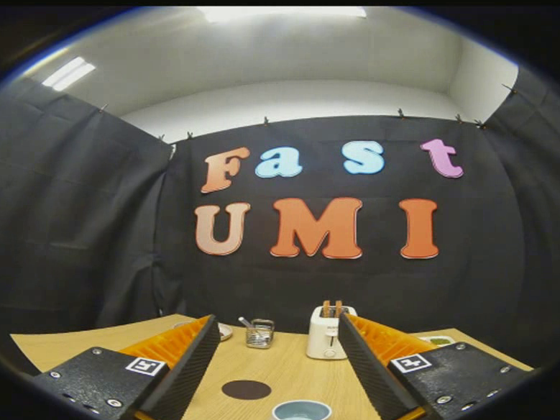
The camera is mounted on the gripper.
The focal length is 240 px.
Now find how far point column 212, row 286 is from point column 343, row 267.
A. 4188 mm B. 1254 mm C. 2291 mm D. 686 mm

D

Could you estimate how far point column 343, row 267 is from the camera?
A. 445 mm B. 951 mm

B

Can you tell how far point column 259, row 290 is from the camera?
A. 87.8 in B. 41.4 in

B

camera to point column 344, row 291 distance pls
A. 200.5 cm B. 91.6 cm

B

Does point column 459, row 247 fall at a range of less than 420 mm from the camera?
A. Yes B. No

B

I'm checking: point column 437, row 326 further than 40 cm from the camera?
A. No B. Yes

B

